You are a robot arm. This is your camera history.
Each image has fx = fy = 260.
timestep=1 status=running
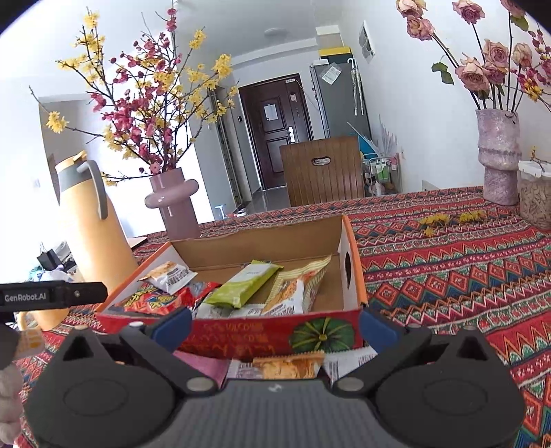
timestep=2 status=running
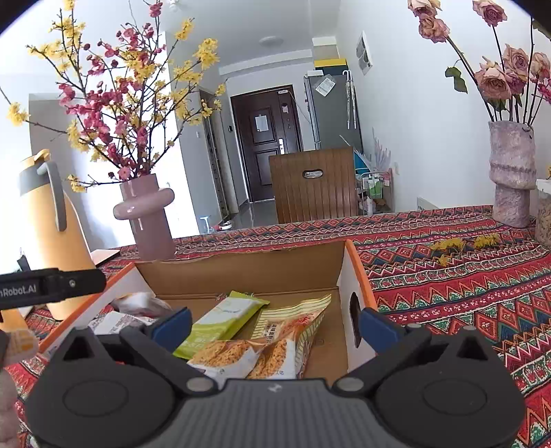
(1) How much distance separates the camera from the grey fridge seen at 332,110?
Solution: Relative to the camera, the grey fridge seen at 332,110 sits at a depth of 2.63 metres.
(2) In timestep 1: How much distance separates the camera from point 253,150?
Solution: The z-distance from the camera to point 253,150 is 4.64 metres.
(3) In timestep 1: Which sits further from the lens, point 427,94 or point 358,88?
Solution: Comparing point 358,88 with point 427,94, the object at greater depth is point 358,88.
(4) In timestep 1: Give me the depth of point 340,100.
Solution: From the lens, point 340,100 is about 2.61 metres away.
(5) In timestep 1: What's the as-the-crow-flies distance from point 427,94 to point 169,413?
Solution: Between point 427,94 and point 169,413, the distance is 1.48 metres.
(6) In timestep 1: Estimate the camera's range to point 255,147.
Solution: The scene depth at point 255,147 is 4.62 metres.
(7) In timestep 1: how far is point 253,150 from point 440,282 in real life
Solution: distance from point 440,282 to point 253,150 is roughly 4.80 metres
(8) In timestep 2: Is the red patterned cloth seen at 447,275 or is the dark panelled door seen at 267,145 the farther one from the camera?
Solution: In terms of distance to the camera, between the red patterned cloth seen at 447,275 and the dark panelled door seen at 267,145 the larger belongs to the dark panelled door.
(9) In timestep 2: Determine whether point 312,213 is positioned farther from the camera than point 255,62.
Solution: Nope.
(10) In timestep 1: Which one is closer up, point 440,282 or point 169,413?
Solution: Between point 440,282 and point 169,413, the one that comes first in depth is point 169,413.
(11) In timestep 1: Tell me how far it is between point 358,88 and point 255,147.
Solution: In the real scene, point 358,88 and point 255,147 are separated by 2.54 metres, point to point.
